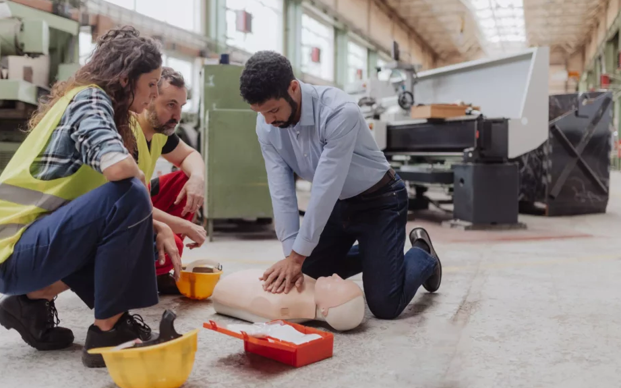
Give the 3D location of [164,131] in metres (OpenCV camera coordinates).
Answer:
(-0.58, -0.25, 2.24)

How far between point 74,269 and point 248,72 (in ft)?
2.43

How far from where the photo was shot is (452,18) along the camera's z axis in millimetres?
16667

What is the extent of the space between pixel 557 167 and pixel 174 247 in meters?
4.49

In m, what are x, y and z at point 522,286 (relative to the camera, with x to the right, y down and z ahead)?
(0.95, 0.41, 2.51)

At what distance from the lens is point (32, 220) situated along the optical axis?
4.69ft

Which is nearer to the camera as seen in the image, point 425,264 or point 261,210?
point 425,264

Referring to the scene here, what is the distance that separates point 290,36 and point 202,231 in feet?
30.7

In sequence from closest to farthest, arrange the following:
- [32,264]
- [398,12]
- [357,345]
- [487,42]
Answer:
[32,264], [357,345], [398,12], [487,42]

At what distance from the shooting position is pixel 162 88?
2201 millimetres

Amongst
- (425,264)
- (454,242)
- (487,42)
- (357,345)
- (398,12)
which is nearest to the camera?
(357,345)

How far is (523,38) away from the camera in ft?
63.1

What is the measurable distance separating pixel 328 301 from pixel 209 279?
25.2 inches

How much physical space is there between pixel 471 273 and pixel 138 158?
67.7 inches

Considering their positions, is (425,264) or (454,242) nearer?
(425,264)

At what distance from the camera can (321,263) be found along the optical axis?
7.29ft

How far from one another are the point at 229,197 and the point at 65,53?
9.07 ft

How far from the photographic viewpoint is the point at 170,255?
1.69 meters

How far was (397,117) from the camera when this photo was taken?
19.2 feet

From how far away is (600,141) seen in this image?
5384 mm

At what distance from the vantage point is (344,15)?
13.1 m

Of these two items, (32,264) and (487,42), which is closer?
(32,264)

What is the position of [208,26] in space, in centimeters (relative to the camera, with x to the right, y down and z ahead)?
(-150, -247, 823)
